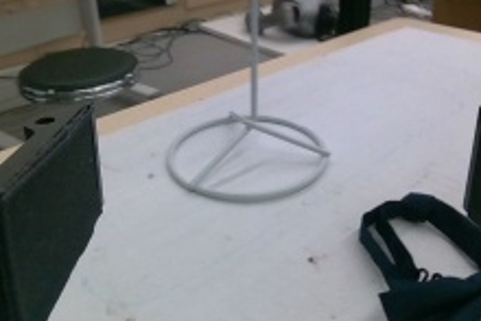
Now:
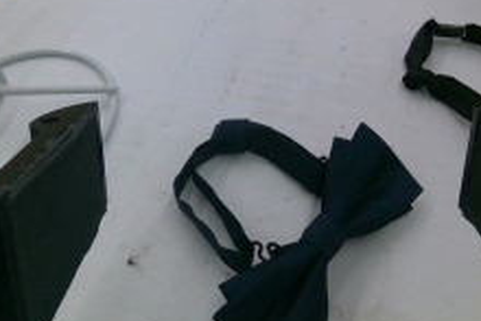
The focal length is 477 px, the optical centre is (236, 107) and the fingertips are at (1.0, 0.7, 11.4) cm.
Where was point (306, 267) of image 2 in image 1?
[465, 297]
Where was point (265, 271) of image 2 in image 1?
[428, 283]
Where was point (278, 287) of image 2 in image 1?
[437, 299]
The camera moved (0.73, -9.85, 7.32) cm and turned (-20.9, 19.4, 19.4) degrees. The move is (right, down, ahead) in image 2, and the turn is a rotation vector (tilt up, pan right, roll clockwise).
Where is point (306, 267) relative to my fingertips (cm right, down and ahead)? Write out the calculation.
Match in image 1: (465, 297)
Lens distortion: small
Without the rotation = (465, 297) rotated by (20.9, -19.4, -19.4) degrees = (298, 58)
Parallax in y = 58 - 267 = -209 px
Pixels from centre = 58 - 107 = -49 px
Depth = (focal length * move down - pixels from centre * move ahead) / parallax = (477 * (-9.85) - (-49) * 7.32) / (-209) = (-4698.45 - (-358.68)) / (-209) = -4339.77 / (-209) = 20.8 cm
Right of the camera = (x - centre x) * depth / focal length = (306 - 236) * 20.8 / 477 = 3.1 cm
Down from the camera = (y - centre y) * depth / focal length = (267 - 107) * 20.8 / 477 = 7.0 cm
From the fingertips = (right, down, depth) - fingertips = (3.1, 7.0, 20.8) - (1.0, 0.7, 11.4) = (2.1, 6.3, 9.4) cm
If I closed now, would that point be between the fingertips? no
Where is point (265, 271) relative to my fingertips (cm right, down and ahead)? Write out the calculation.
Match in image 1: (428, 283)
Lens distortion: small
Without the rotation = (428, 283) rotated by (20.9, -19.4, -19.4) degrees = (268, 58)
Parallax in y = 58 - 271 = -213 px
Pixels from centre = 58 - 107 = -49 px
Depth = (focal length * move down - pixels from centre * move ahead) / parallax = (477 * (-9.85) - (-49) * 7.32) / (-213) = (-4698.45 - (-358.68)) / (-213) = -4339.77 / (-213) = 20.4 cm
Right of the camera = (x - centre x) * depth / focal length = (265 - 236) * 20.4 / 477 = 1.2 cm
Down from the camera = (y - centre y) * depth / focal length = (271 - 107) * 20.4 / 477 = 7.0 cm
From the fingertips = (right, down, depth) - fingertips = (1.2, 7.0, 20.4) - (1.0, 0.7, 11.4) = (0.2, 6.3, 9.0) cm
If I closed now, would that point be between the fingertips? no
